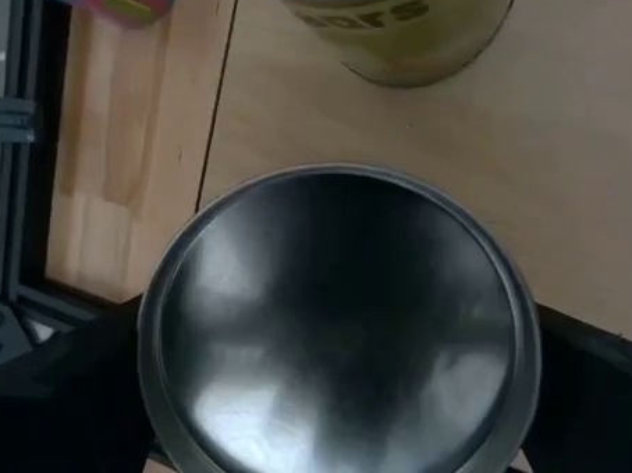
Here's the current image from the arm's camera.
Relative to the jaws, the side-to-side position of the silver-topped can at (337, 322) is 0.002 meters left.
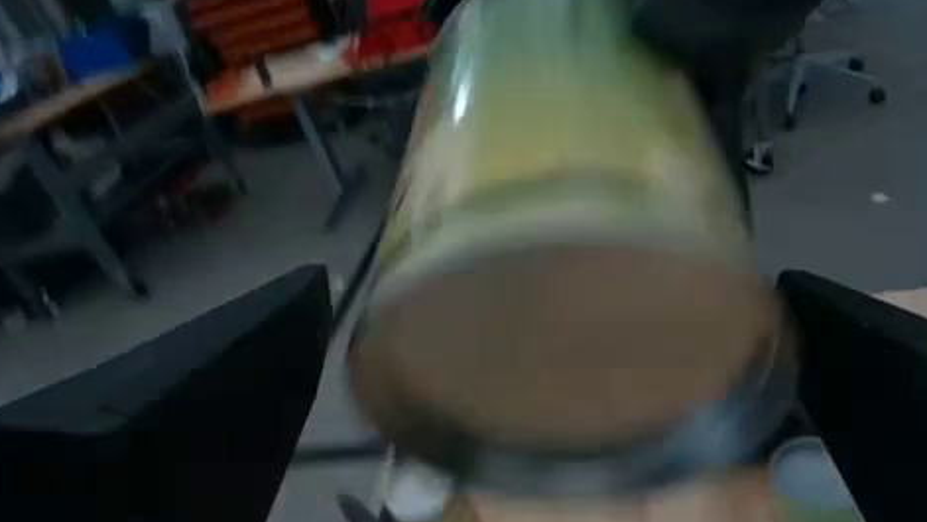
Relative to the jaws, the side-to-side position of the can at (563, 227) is 0.003 meters left.
